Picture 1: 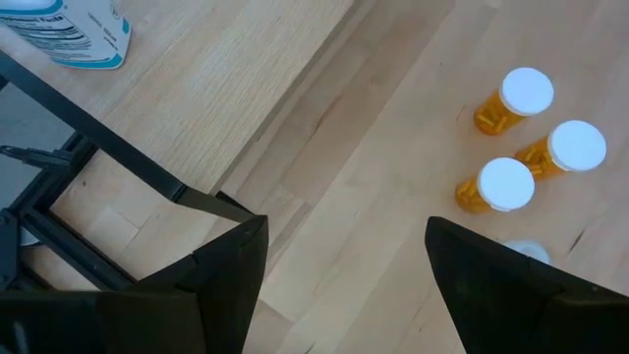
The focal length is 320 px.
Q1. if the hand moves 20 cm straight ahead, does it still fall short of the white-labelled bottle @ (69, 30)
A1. Nope

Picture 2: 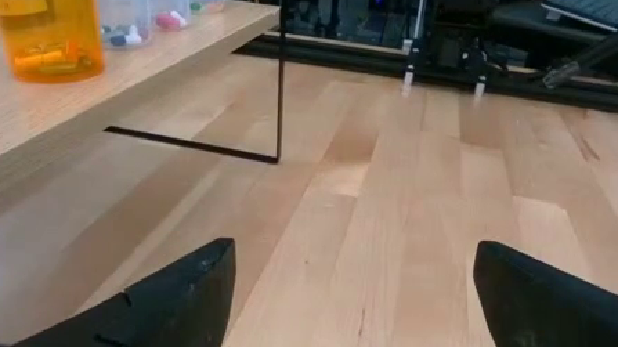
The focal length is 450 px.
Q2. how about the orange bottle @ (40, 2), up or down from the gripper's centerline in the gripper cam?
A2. Move the hand up.

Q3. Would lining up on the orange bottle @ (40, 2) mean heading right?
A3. Nope

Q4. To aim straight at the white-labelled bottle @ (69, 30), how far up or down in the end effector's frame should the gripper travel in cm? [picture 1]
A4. Should be 7.4 cm up.

